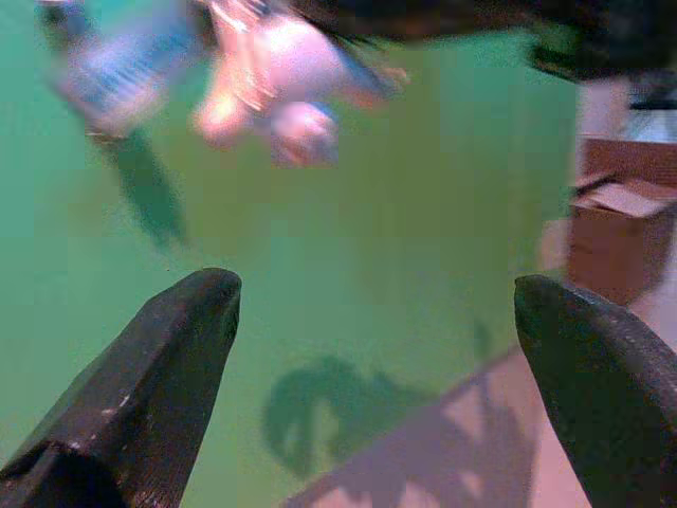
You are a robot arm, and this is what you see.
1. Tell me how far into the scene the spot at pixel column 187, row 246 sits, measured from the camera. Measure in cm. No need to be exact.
Estimated at 18 cm.
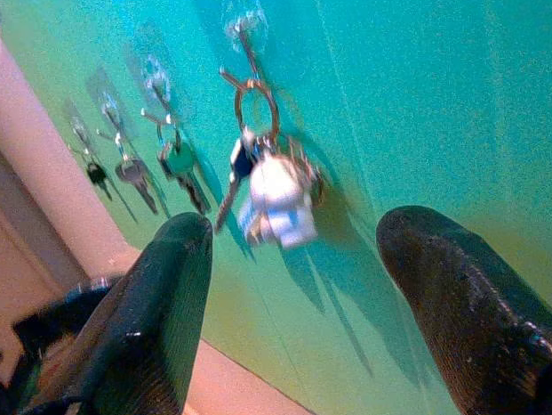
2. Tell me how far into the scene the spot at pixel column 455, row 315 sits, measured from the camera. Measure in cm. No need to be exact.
Estimated at 7 cm.
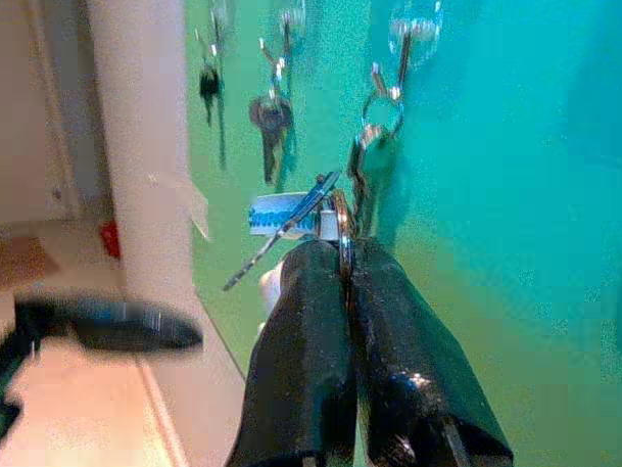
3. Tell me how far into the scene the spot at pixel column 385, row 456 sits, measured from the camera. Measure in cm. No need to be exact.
Estimated at 6 cm.
